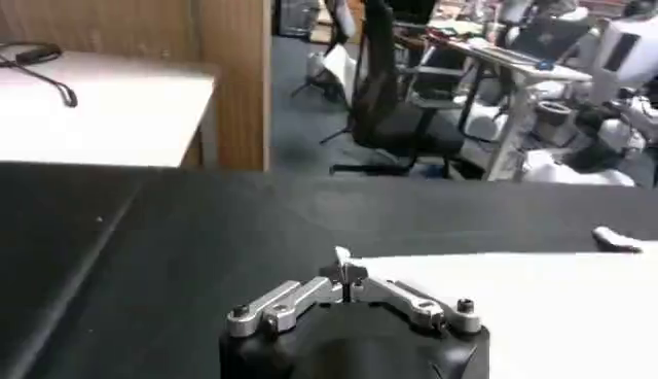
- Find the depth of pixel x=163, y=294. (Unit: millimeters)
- Estimated at 302 mm.
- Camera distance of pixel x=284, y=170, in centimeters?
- Roughly 218 cm.
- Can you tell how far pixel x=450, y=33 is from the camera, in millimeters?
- Looks like 2002 mm.
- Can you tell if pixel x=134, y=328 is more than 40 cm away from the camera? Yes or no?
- no
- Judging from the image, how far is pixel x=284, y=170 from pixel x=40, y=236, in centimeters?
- Around 184 cm.
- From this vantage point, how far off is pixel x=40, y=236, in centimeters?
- That's 34 cm.
